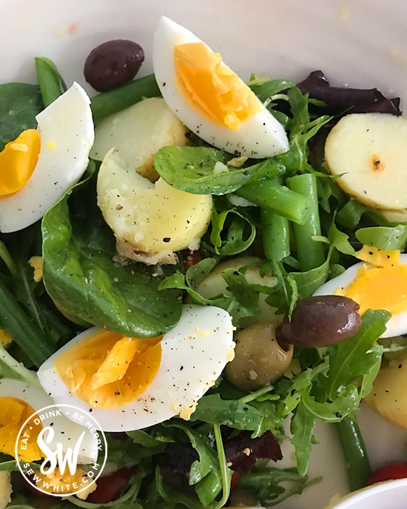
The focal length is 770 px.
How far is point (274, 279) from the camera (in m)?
0.23
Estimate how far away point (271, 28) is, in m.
0.24
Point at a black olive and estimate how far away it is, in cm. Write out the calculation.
Pixel: (320, 322)
Opposite edges: (275, 333), (358, 313)
Size in pixels = sqrt((358 - 275)**2 + (333 - 313)**2) = 85 px
Actual size ~ 2.3 cm
Depth = focal length * actual size / size in pixels = 770 * 2.3 / 85 = 20.8 cm
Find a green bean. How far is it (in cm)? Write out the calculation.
Pixel: (310, 226)
Opposite edges: (304, 173), (311, 268)
Size in pixels = sqrt((311 - 304)**2 + (268 - 173)**2) = 95 px
Actual size ~ 2.8 cm
Depth = focal length * actual size / size in pixels = 770 * 2.8 / 95 = 22.7 cm
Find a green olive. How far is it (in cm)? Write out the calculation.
Pixel: (257, 357)
Opposite edges: (238, 387), (277, 322)
Size in pixels = sqrt((277 - 238)**2 + (387 - 322)**2) = 76 px
Actual size ~ 2.2 cm
Depth = focal length * actual size / size in pixels = 770 * 2.2 / 76 = 22.3 cm
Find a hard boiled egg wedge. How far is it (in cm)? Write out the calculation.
Pixel: (142, 370)
Opposite edges: (46, 390), (232, 348)
Size in pixels = sqrt((232 - 46)**2 + (390 - 348)**2) = 191 px
Actual size ~ 5.2 cm
Depth = focal length * actual size / size in pixels = 770 * 5.2 / 191 = 21.0 cm
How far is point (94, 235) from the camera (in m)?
0.23
